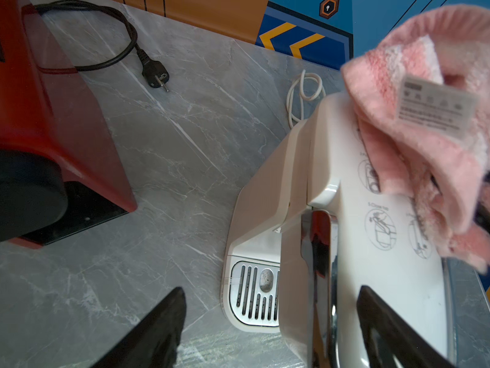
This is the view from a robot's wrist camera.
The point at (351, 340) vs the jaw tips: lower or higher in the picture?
lower

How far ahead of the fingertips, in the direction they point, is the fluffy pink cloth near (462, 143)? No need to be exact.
roughly 4 cm

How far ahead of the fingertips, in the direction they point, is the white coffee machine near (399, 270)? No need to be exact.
roughly 2 cm

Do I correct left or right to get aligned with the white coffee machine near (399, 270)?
right

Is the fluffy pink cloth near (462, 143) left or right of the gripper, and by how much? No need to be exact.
right 9 cm

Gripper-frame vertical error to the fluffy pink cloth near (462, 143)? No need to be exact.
up 6 cm

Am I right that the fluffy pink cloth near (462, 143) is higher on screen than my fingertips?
yes

